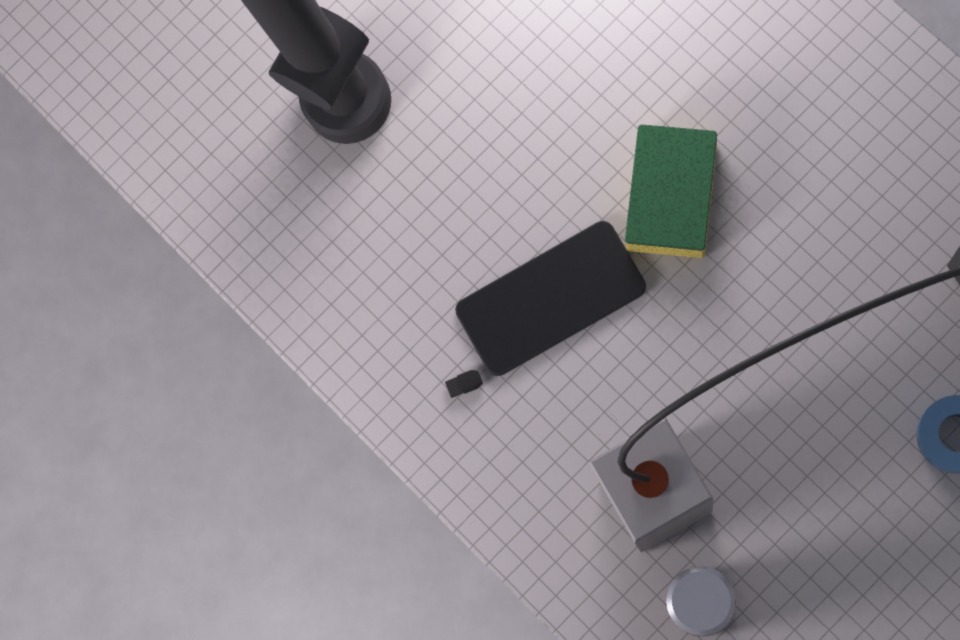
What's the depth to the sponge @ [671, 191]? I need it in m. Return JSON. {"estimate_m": 1.52}
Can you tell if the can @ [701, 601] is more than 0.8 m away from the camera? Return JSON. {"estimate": true}
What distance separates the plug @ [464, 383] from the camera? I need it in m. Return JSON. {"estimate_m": 1.54}
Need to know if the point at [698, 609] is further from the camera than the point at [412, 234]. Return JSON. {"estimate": false}
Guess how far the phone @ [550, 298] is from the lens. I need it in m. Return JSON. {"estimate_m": 1.55}
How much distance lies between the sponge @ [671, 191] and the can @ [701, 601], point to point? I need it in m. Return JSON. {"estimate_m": 0.36}
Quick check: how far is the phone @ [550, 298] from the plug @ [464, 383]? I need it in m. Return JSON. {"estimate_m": 0.11}
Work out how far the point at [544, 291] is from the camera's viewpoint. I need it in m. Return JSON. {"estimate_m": 1.55}
